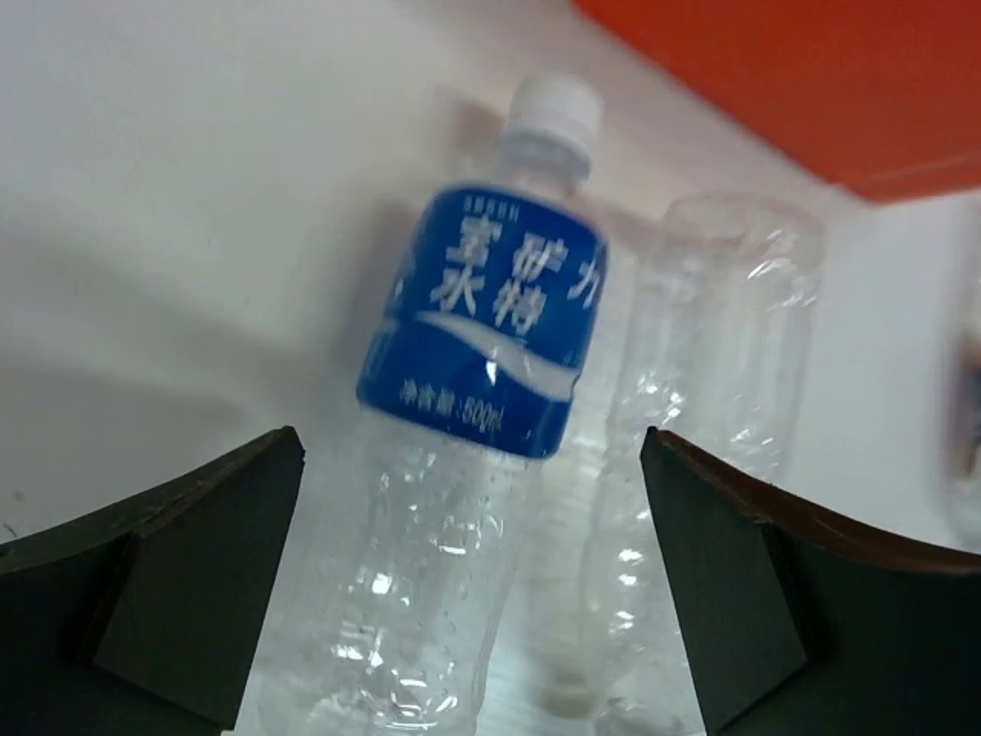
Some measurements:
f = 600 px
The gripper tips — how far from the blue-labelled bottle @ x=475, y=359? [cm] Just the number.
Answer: 2.4
